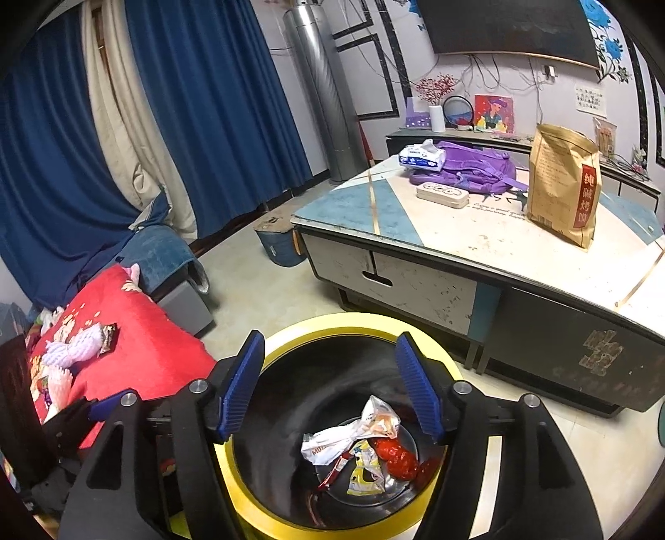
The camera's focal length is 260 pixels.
<question>how far between the tissue pack at (420, 156) and the power strip at (443, 195)
Give it in centimeters.</question>
<answer>roughly 22.7 cm</answer>
<question>How far away from the viewer does the surface at (398, 274) sit? Give it in centimeters.</question>
<answer>It's 64.1 cm away.</answer>
<question>how far apart the red blanket at (146, 345) and the low table at (478, 241)
Give it in centimeters.</question>
<answer>62.9 cm or so.</answer>
<question>Tell which is farther away: the low table at (478, 241) or the tissue pack at (420, 156).</question>
<answer>Looks like the tissue pack.</answer>
